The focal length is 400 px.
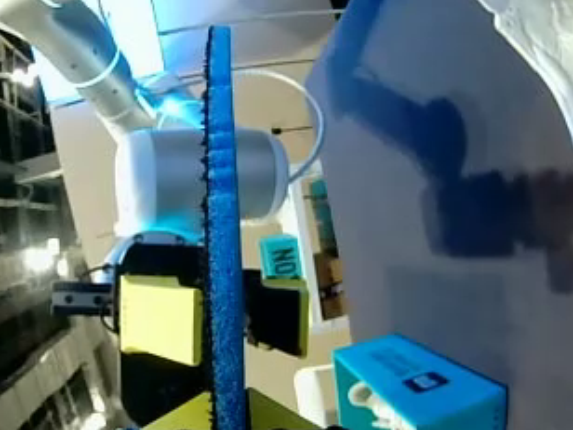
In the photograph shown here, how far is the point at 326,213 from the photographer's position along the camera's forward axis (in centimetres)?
207.4

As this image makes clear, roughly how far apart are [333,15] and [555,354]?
2.35m

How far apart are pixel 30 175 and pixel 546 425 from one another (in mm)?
7054

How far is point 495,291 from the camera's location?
436mm

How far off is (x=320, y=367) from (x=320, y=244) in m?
0.76

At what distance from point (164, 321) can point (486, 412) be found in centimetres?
45.8

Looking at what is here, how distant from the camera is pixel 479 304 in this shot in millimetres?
473

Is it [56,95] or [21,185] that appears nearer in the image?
[56,95]

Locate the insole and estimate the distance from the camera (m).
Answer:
(222, 248), 0.085 m

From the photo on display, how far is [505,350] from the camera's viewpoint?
41.8 centimetres

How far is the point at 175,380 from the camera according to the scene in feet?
0.64

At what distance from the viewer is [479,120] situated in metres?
0.42

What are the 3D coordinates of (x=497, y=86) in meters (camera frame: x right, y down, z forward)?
(0.235, -0.142, 0.372)

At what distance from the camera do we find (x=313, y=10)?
7.392 feet

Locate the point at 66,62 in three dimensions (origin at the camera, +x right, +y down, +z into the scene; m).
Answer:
(-0.276, -0.203, 0.422)

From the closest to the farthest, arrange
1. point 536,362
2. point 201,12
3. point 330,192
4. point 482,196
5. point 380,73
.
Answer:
1. point 536,362
2. point 482,196
3. point 380,73
4. point 330,192
5. point 201,12

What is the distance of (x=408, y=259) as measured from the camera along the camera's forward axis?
67.0 centimetres
